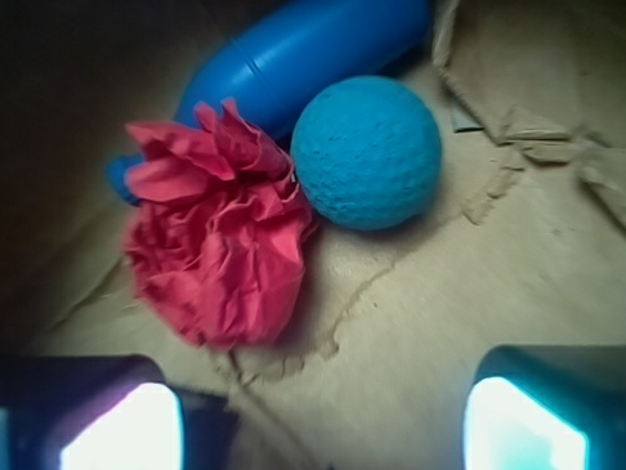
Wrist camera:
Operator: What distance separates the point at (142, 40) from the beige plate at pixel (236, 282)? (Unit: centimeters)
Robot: Beige plate not visible.
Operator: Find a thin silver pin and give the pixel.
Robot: No thin silver pin visible.
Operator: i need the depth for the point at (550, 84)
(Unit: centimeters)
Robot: 12.7 cm.
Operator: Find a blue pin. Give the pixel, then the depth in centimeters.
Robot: (302, 41), 12.4 cm
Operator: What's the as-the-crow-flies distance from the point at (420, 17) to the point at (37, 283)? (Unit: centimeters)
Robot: 15.1 cm.
